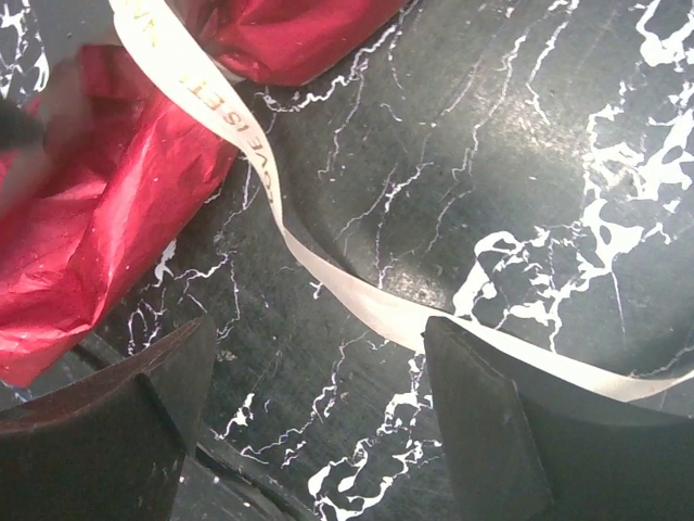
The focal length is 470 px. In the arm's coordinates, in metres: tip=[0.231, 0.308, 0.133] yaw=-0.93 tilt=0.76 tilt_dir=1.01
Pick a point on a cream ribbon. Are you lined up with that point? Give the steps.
Cream ribbon: pixel (176, 64)
Spot straight below the gripper: (376, 263)
Offset right in the image ≈ -0.067 m
Offset up in the image ≈ 0.090 m
Image right, in the arm's axes = (cos(yaw), sin(yaw)) = (cos(-0.93), sin(-0.93)) = (0.598, -0.802)
Image up, in the arm's axes = (-sin(yaw), cos(yaw)) = (0.802, 0.598)
Move = offset right * image right + offset up * image up = -0.067 * (0.598, -0.802) + 0.090 * (0.802, 0.598) = (0.032, 0.108) m
Target = tip + move = (0.231, 0.308) + (0.032, 0.108) = (0.263, 0.416) m
Length of the move = sqrt(0.032^2 + 0.108^2) = 0.113 m
Lined up (within 0.02 m)? 0.113 >= 0.02, so no
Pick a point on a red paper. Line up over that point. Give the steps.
Red paper: pixel (25, 274)
Spot straight below the gripper: (376, 263)
Offset right in the image ≈ -0.153 m
Offset up in the image ≈ 0.001 m
Image right, in the arm's axes = (cos(yaw), sin(yaw)) = (cos(-0.93), sin(-0.93)) = (0.598, -0.802)
Image up, in the arm's axes = (-sin(yaw), cos(yaw)) = (0.802, 0.598)
Move = offset right * image right + offset up * image up = -0.153 * (0.598, -0.802) + 0.001 * (0.802, 0.598) = (-0.091, 0.123) m
Target = tip + move = (0.231, 0.308) + (-0.091, 0.123) = (0.140, 0.431) m
Length of the move = sqrt((-0.091)^2 + 0.123^2) = 0.153 m
Lined up before the move (within 0.02 m)? 0.153 >= 0.02, so no
